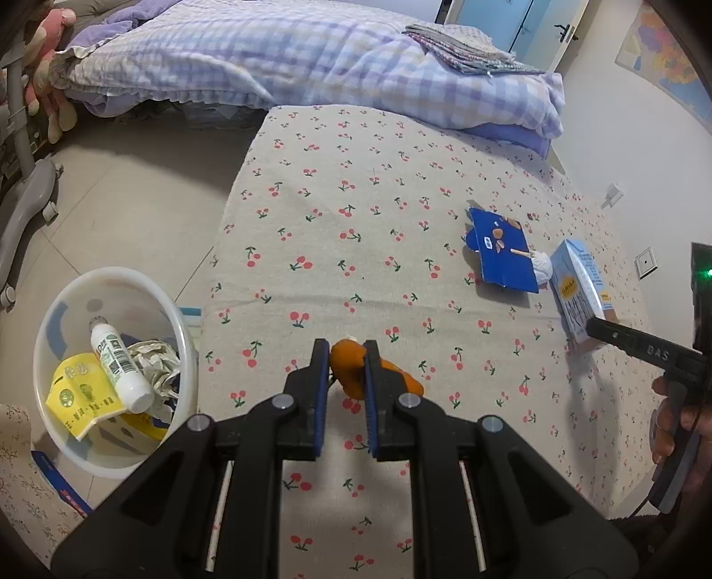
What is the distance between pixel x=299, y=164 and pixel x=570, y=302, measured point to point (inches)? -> approximately 12.8 in
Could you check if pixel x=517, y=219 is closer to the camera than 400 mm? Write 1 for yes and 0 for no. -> 1
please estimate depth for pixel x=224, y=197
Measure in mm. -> approximately 630 mm
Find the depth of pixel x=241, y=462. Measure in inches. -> approximately 1.9 in
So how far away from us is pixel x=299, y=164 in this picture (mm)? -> approximately 270 mm
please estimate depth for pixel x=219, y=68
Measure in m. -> approximately 0.383 m
